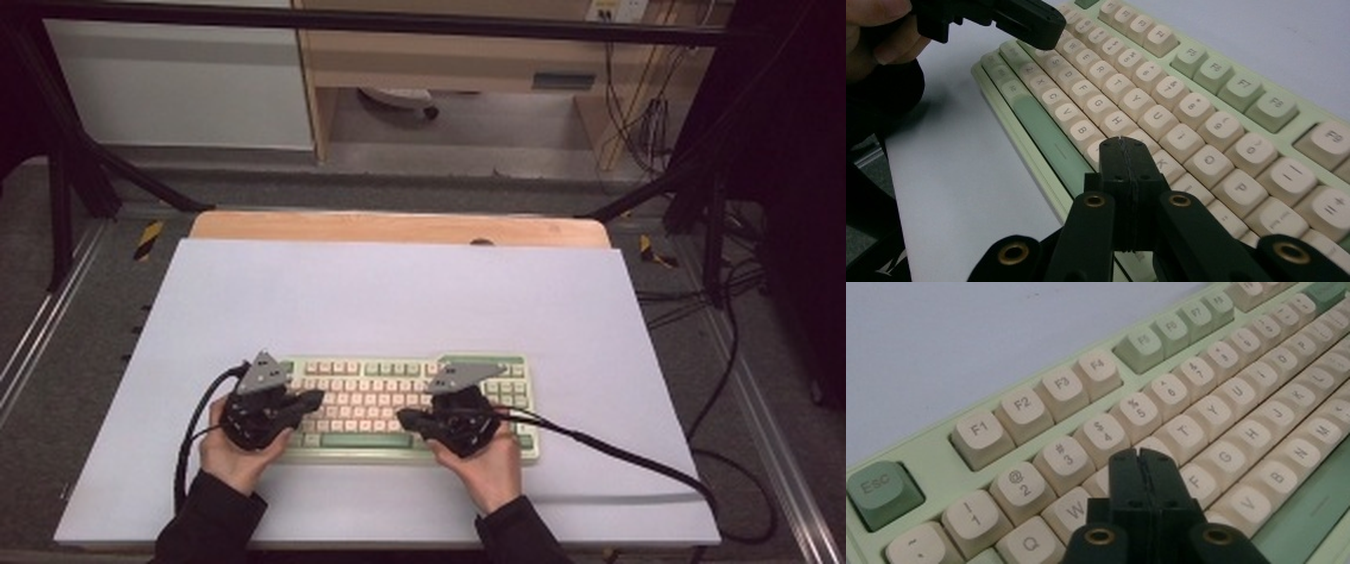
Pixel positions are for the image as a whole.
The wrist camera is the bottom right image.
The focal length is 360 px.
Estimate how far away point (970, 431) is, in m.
0.131
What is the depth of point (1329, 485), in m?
0.143
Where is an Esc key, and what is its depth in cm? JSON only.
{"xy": [881, 490], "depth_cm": 11.5}
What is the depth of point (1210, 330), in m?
0.189
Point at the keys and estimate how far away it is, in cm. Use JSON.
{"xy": [1212, 438], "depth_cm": 15.4}
